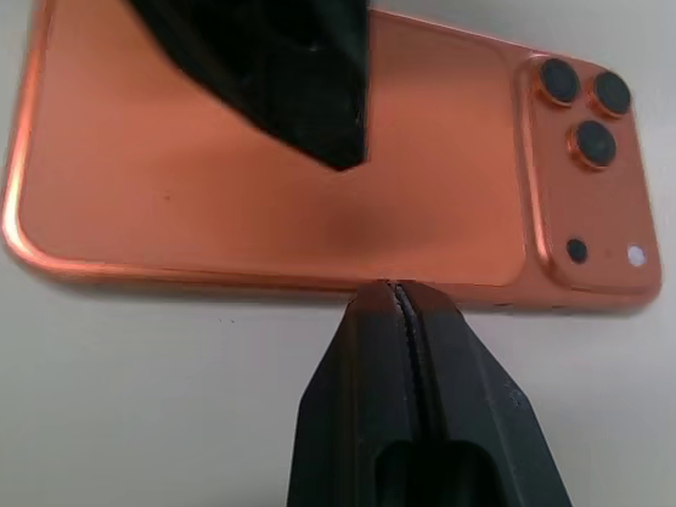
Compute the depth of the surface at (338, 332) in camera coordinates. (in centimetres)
The depth is 7.5 cm.
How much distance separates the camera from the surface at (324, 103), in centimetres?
Maybe 7.2 cm.
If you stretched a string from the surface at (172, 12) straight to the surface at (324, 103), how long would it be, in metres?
roughly 0.023 m
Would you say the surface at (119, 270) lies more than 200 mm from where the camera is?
No.
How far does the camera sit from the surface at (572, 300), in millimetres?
Its depth is about 131 mm.
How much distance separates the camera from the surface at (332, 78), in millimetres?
Roughly 69 mm from the viewpoint.
